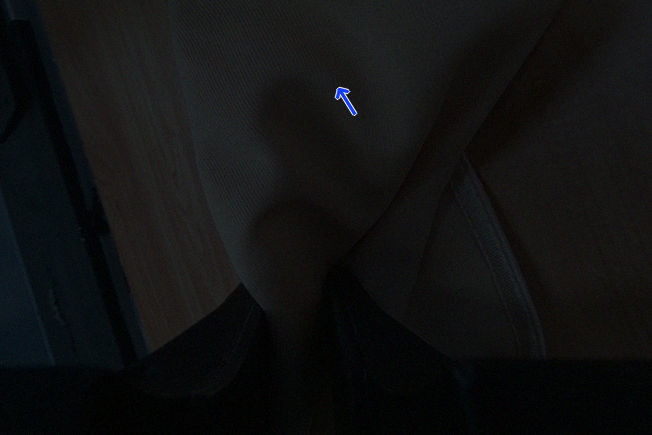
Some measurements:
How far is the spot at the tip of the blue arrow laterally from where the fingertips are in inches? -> right by 0.3
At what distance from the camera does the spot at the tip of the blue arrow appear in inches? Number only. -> 3.9
